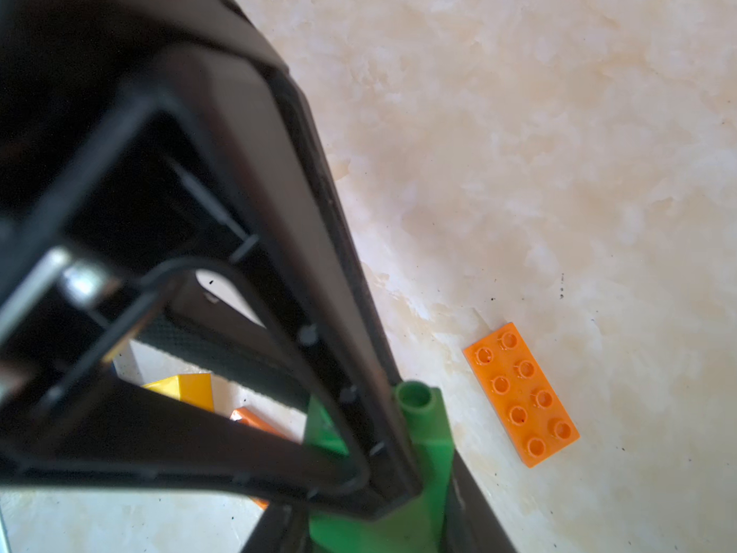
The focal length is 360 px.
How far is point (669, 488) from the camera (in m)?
0.187
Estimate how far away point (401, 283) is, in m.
0.224
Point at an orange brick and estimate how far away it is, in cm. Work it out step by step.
Pixel: (533, 416)
Endpoints: (494, 410), (547, 379)
Span in pixels = sqrt((547 - 494)^2 + (410 - 379)^2) = 61 px
True span: about 3.2 cm
Depth = focal length * true span / span in pixels = 360 * 3.2 / 61 = 18.9 cm
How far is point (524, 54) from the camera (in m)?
0.256
